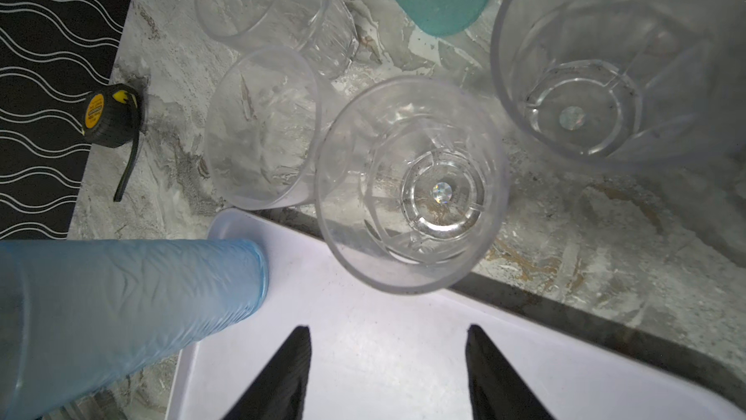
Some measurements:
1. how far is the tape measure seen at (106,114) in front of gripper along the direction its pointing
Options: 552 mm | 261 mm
261 mm
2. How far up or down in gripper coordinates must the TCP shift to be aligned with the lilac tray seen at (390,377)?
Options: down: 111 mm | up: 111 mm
down: 111 mm
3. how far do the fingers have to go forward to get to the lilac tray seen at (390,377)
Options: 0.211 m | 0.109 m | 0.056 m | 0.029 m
0.056 m
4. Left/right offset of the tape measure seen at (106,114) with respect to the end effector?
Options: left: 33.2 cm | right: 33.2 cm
left: 33.2 cm
